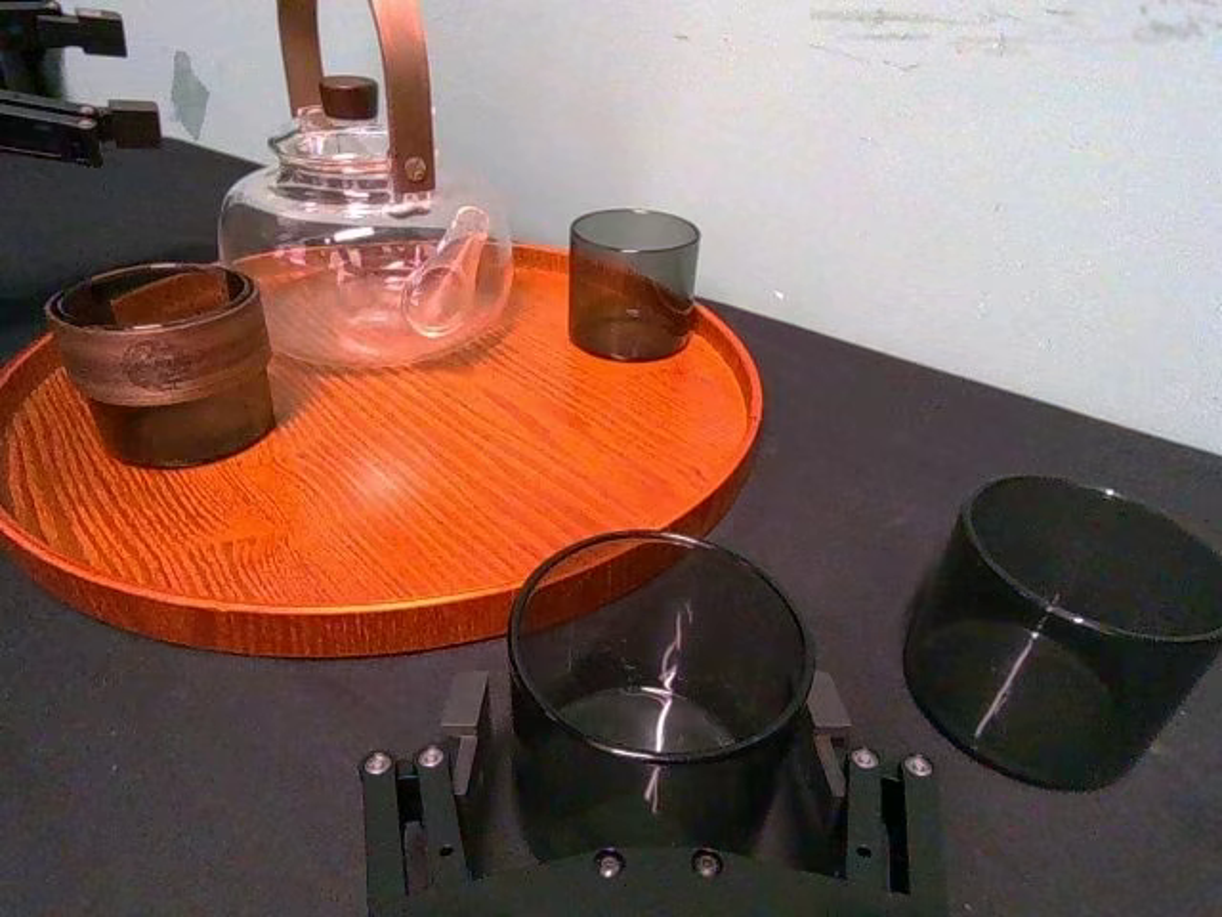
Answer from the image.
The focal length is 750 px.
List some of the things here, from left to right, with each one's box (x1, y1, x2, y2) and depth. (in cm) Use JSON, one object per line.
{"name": "round orange wooden tray", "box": [0, 246, 762, 657], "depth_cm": 27.8}
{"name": "clear glass teapot", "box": [220, 0, 514, 367], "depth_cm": 33.1}

